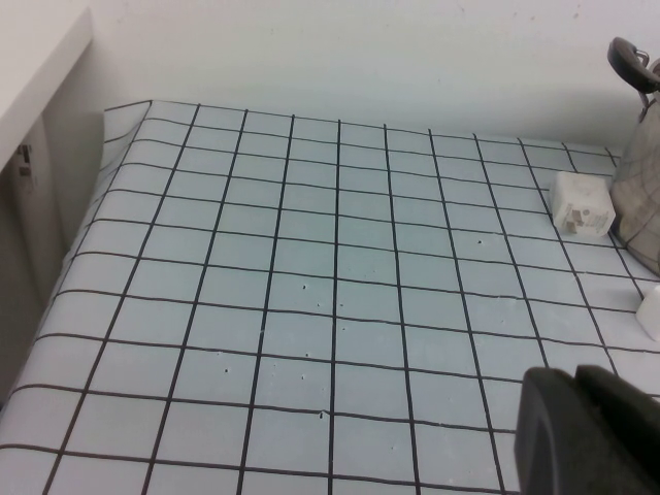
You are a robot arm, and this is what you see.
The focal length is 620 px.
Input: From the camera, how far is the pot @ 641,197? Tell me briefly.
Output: By my estimate, the pot @ 641,197 is 53.9cm from the camera.
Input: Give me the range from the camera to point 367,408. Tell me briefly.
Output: Point 367,408 appears at a camera distance of 39.3cm.
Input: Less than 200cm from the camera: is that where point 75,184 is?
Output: Yes.
